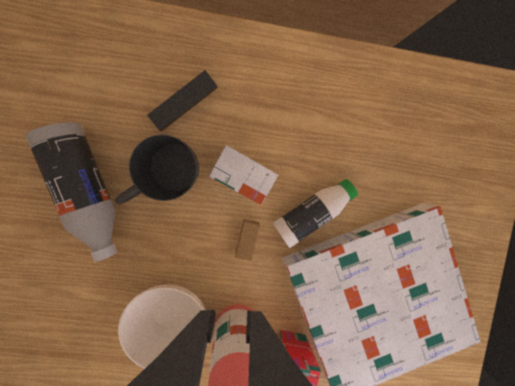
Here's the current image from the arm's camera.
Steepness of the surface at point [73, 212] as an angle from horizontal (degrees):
2
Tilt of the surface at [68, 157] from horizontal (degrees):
32
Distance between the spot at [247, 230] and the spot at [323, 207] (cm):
11
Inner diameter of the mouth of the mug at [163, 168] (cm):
8
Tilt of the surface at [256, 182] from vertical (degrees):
90
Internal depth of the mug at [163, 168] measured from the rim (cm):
7
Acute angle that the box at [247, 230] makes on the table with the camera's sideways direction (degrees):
77
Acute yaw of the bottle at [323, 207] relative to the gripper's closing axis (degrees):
35
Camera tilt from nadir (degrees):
7
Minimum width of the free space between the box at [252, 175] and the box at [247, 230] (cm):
3
